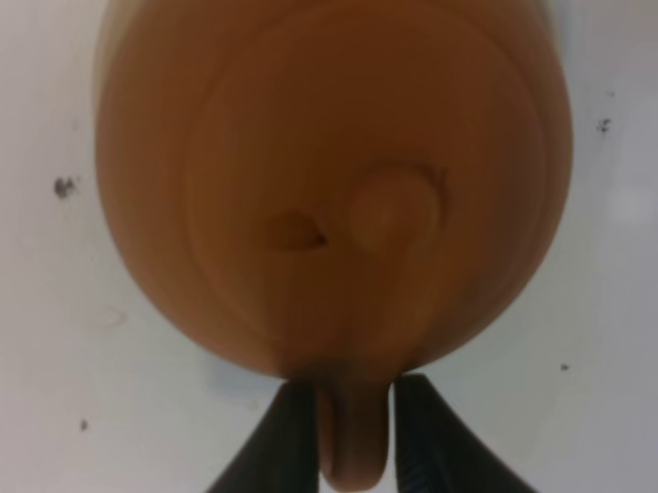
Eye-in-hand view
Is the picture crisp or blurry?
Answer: The picture is rather blurry, with soft edges and little fine detail.
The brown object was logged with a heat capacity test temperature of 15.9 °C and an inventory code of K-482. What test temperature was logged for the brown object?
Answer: The logged test temperature was 15.9 °C.
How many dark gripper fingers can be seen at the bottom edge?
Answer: Two dark gripper fingers can be seen.
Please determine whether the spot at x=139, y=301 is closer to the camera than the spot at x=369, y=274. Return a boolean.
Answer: False
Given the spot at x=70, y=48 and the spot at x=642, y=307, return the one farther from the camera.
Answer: The spot at x=642, y=307
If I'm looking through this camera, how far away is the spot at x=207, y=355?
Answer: 179 mm
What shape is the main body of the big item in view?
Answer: Its main body is rounded.
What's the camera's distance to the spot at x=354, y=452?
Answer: 115 mm
